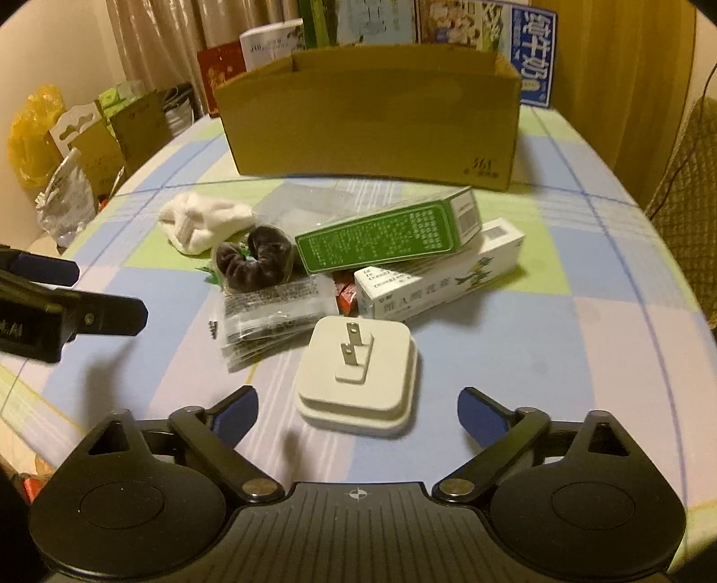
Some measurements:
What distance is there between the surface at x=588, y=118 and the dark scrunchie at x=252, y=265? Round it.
0.82 meters
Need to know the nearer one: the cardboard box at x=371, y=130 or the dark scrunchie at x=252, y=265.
the dark scrunchie
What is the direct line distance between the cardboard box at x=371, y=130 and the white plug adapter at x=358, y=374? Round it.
0.25 meters
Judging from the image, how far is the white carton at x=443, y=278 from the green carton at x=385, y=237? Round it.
0.05 meters
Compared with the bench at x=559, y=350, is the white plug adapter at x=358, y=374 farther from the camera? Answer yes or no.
no
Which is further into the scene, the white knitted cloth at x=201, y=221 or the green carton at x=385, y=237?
the white knitted cloth
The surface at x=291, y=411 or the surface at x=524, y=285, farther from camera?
the surface at x=524, y=285
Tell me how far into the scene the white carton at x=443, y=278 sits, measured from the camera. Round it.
0.21 meters
